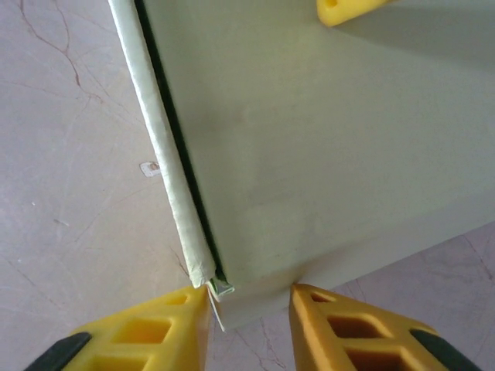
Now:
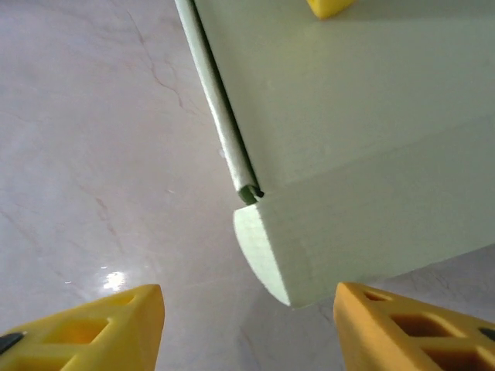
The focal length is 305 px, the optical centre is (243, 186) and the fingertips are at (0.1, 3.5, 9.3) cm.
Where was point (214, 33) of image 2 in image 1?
[160, 12]
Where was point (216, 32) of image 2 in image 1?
[163, 11]
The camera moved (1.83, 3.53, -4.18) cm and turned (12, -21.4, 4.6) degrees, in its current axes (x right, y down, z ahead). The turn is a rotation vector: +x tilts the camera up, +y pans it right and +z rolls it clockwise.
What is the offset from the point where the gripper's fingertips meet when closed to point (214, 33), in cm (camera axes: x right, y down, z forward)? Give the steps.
Match in image 1: (160, 12)
Lens distortion: small
Without the rotation = (160, 12) rotated by (-12, 21.4, -4.6) degrees = (269, 95)
Disparity in y = 95 - 33 = 62 px
Pixels from centre = 95 - 186 = -91 px
Depth = (focal length * move down - pixels from centre * move ahead) / disparity = (305 * 3.53 - (-91) * (-4.18)) / 62 = (1076.65 - 380.38) / 62 = 696.27 / 62 = 11.2 cm
Right of the camera = (x - centre x) * depth / focal length = (214 - 243) * 11.2 / 305 = -1.1 cm
Down from the camera = (y - centre y) * depth / focal length = (33 - 186) * 11.2 / 305 = -5.6 cm
From the fingertips = (right, down, depth) - fingertips = (-1.1, -5.6, 11.2) - (0.1, 3.5, 9.3) = (-1.2, -9.1, 1.9) cm
Would the fingertips close on that exact spot? no
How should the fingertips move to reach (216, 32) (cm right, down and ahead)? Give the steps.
Match in image 1: (163, 11)
Lens distortion: small
Without the rotation = (163, 11) rotated by (-12, 21.4, -4.6) degrees = (271, 94)
Disparity in y = 94 - 32 = 62 px
Pixels from centre = 94 - 186 = -92 px
Depth = (focal length * move down - pixels from centre * move ahead) / disparity = (305 * 3.53 - (-92) * (-4.18)) / 62 = (1076.65 - 384.56) / 62 = 692.09 / 62 = 11.2 cm
Right of the camera = (x - centre x) * depth / focal length = (216 - 243) * 11.2 / 305 = -1.0 cm
Down from the camera = (y - centre y) * depth / focal length = (32 - 186) * 11.2 / 305 = -5.7 cm
From the fingertips = (right, down, depth) - fingertips = (-1.0, -5.7, 11.2) - (0.1, 3.5, 9.3) = (-1.1, -9.2, 1.9) cm
Would the fingertips close on that exact spot? no
